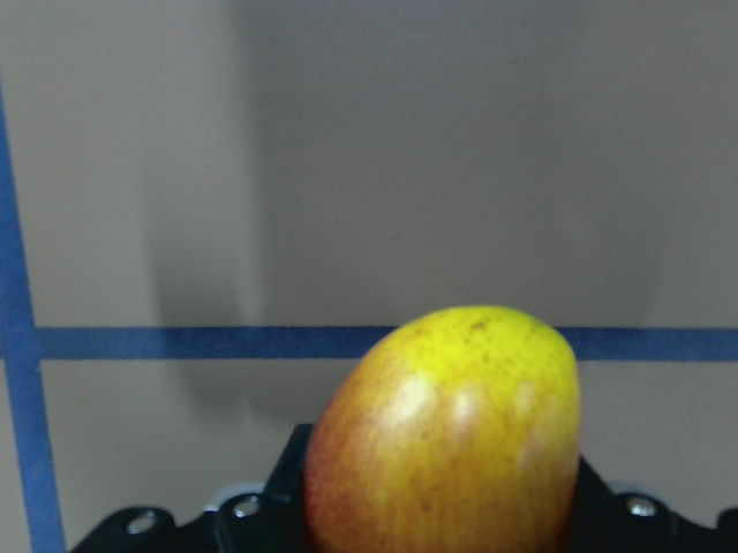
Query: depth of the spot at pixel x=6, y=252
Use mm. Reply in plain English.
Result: 158 mm from the camera.
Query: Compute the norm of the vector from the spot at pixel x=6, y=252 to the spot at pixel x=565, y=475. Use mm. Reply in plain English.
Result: About 163 mm.
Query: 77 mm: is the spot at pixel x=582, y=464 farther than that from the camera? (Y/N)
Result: Y
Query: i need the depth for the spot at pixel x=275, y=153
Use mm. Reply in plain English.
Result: The spot at pixel x=275, y=153 sits about 153 mm away.
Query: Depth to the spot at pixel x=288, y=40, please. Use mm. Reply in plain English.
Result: The depth is 146 mm.
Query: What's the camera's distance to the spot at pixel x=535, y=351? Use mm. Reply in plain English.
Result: Depth: 124 mm.
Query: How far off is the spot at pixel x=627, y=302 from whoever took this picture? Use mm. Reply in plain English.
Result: Around 164 mm.
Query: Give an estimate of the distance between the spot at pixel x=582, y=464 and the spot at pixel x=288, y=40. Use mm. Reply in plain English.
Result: Straight line: 130 mm.
